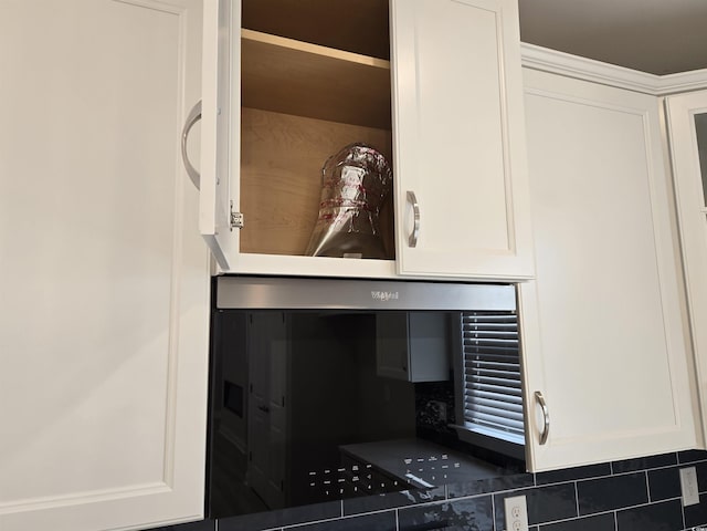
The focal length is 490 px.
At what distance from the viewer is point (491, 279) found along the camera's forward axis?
1.06 m

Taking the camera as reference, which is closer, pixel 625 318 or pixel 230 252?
pixel 230 252

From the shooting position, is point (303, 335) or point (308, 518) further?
point (308, 518)

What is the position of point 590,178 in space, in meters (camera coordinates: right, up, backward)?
(0.62, 0.23, -1.30)

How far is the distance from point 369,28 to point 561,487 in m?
1.41

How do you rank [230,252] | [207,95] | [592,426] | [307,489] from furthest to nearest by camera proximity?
1. [592,426]
2. [307,489]
3. [230,252]
4. [207,95]

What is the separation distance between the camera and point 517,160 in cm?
111

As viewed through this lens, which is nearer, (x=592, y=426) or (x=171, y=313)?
(x=171, y=313)

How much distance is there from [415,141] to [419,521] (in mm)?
984

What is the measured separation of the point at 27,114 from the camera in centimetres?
82

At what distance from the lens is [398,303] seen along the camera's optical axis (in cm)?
100

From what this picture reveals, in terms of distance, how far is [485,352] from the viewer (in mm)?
1081

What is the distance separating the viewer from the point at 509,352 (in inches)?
44.2

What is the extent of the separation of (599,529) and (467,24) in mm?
1496

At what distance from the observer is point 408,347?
1014mm

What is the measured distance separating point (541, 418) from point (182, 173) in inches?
36.5

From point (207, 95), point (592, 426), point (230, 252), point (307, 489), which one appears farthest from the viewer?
point (592, 426)

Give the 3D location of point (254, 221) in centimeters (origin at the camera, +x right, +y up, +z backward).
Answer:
(-24, 11, -121)

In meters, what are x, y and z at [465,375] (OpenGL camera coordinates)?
(0.24, -0.24, -1.06)

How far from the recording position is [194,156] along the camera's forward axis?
90 cm

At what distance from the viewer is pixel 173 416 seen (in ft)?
2.75

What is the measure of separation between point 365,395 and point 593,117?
970 millimetres

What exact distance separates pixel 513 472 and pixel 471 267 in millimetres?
463
